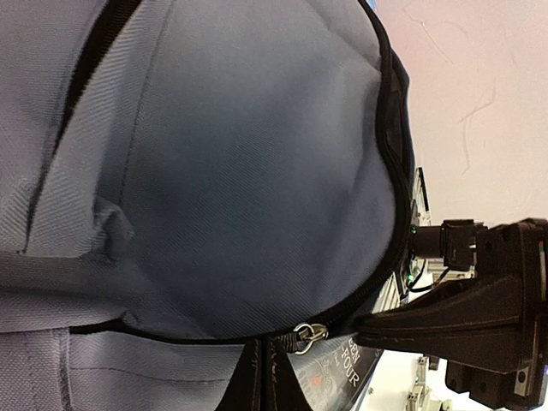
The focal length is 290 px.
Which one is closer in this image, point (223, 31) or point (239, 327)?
point (239, 327)

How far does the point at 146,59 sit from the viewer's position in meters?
0.12

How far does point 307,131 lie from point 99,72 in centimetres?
11.9

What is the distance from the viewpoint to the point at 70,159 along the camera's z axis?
0.09 meters

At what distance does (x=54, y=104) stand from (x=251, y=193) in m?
0.10

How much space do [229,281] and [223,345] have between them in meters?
0.03

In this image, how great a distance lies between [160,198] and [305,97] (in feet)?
0.36

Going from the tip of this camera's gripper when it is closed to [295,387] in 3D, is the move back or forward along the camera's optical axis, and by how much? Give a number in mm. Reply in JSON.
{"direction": "back", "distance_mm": 31}

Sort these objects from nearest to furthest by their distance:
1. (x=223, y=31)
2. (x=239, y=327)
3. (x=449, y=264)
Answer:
(x=239, y=327), (x=223, y=31), (x=449, y=264)

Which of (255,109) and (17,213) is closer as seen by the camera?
(17,213)

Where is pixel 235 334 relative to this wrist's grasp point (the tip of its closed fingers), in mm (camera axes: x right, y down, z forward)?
(-14, 5, 22)

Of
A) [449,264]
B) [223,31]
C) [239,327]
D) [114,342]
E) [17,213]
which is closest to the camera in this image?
[17,213]

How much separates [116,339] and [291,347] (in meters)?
0.07

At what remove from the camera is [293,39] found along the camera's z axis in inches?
7.18

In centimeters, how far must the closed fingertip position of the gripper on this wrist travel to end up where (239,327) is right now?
2.7

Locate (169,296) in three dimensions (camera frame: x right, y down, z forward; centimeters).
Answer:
(-4.2, 4.1, 11.6)

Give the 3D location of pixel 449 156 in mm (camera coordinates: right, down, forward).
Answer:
(396, -95, 540)

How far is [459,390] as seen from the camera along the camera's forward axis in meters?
0.12

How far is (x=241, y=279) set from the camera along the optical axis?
130mm

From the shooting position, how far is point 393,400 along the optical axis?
0.47 metres

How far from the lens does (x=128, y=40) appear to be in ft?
0.36

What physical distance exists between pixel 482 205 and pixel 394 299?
14.49 inches

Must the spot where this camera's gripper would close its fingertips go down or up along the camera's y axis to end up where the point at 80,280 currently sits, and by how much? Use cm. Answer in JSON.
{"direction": "up", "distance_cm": 2.2}

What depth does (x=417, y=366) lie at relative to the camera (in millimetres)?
674

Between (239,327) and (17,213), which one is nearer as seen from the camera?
(17,213)

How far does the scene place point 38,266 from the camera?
0.08 metres

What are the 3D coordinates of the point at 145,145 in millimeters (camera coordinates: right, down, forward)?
(-54, -24, 120)
